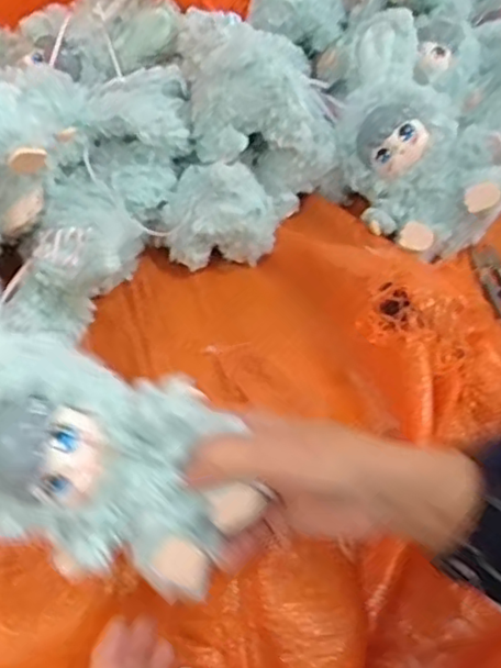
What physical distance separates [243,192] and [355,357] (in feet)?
0.511

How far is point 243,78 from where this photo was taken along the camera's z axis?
52.7cm

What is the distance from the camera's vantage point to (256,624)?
0.362 metres

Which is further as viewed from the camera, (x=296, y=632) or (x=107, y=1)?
(x=107, y=1)

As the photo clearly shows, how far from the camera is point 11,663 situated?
323mm

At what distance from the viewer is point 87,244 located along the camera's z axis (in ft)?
1.541

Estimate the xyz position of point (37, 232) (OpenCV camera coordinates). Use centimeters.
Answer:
(-16.0, -7.3, 50.3)

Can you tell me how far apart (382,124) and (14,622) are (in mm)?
466

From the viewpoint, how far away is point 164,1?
2.246 ft

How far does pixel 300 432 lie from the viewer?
32.7 cm

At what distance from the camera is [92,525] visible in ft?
0.994

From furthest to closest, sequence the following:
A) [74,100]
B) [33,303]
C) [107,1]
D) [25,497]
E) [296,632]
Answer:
[107,1] > [74,100] > [33,303] > [296,632] > [25,497]

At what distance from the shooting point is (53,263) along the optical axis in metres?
0.478

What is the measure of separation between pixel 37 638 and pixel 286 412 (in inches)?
8.40

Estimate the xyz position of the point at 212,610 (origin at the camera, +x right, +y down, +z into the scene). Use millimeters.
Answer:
(-23, 167, 380)

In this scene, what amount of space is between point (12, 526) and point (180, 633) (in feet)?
0.462

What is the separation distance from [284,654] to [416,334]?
0.215 metres

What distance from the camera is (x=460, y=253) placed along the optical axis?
0.587m

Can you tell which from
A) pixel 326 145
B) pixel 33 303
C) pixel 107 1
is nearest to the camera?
pixel 33 303

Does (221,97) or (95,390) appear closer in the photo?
(95,390)

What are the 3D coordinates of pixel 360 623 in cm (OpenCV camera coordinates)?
(6.4, 17.0, 37.4)

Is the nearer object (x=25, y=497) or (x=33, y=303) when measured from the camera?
(x=25, y=497)

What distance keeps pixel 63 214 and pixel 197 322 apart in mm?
126
